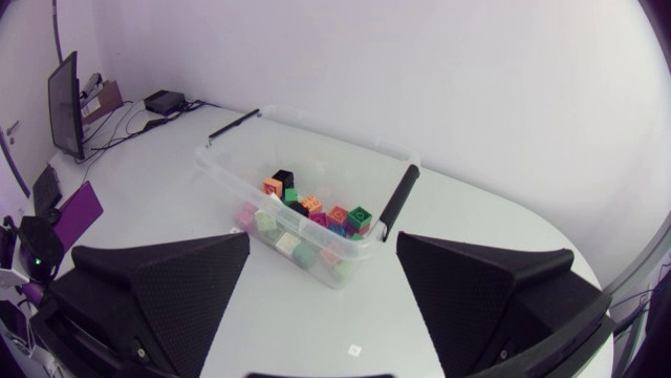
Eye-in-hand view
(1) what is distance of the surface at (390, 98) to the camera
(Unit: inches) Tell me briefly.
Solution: Its depth is about 20.9 inches.
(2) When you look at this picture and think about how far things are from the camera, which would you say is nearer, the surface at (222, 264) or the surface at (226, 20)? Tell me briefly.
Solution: The closer one is the surface at (222, 264).
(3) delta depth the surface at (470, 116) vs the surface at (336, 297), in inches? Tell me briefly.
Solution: I'd say 4.9 inches.
